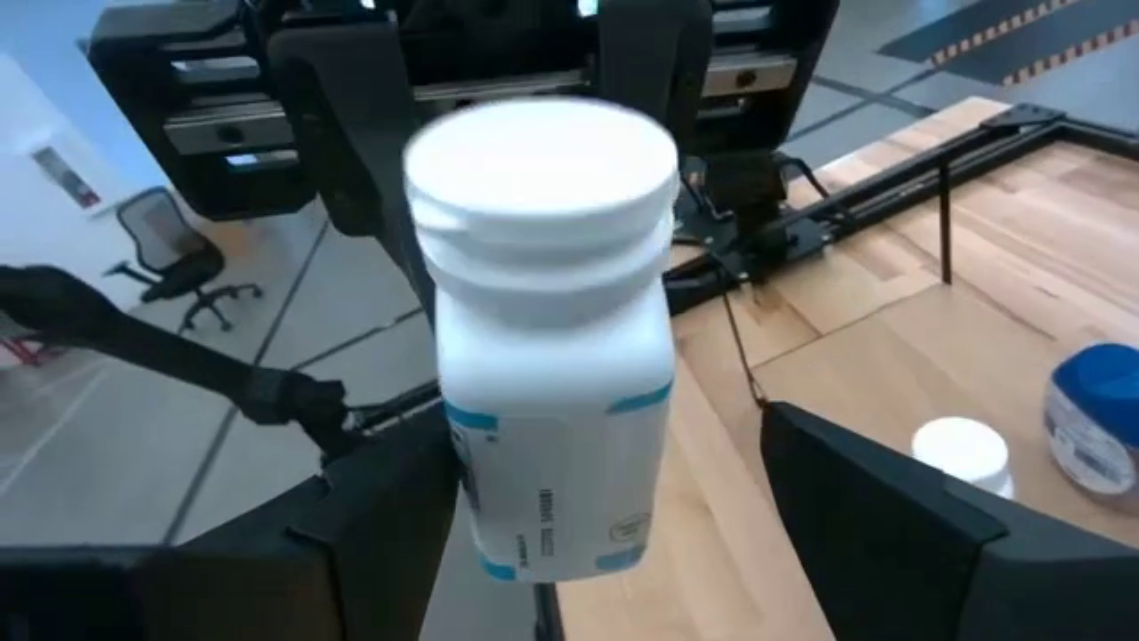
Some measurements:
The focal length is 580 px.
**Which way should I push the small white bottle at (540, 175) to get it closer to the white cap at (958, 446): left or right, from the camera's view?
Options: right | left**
right

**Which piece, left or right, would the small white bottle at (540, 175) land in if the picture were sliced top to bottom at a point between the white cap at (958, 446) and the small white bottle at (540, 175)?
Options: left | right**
left

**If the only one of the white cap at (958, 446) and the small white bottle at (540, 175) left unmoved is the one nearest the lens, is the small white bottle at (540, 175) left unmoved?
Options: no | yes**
yes

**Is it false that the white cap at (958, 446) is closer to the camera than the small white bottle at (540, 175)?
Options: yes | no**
yes

